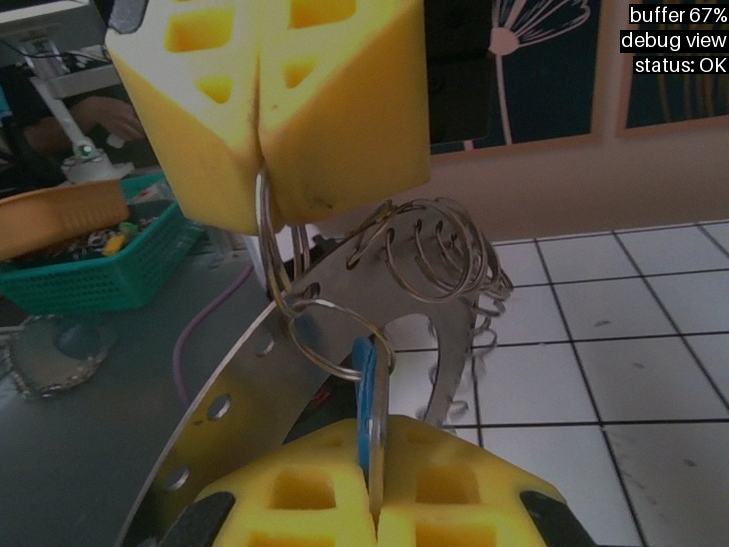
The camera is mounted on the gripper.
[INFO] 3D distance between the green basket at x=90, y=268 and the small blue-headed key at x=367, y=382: 63 cm.
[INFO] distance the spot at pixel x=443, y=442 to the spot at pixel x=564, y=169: 65 cm.
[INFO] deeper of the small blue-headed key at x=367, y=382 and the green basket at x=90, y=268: The green basket.
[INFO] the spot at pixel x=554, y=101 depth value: 59 cm.
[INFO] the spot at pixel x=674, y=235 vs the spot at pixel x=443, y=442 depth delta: 49 cm.
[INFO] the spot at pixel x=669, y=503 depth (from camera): 31 cm.
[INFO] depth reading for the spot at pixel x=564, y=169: 64 cm.
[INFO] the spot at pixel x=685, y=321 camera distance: 45 cm.
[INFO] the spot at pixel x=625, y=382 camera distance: 40 cm.
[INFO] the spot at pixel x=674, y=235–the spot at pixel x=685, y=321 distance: 17 cm.
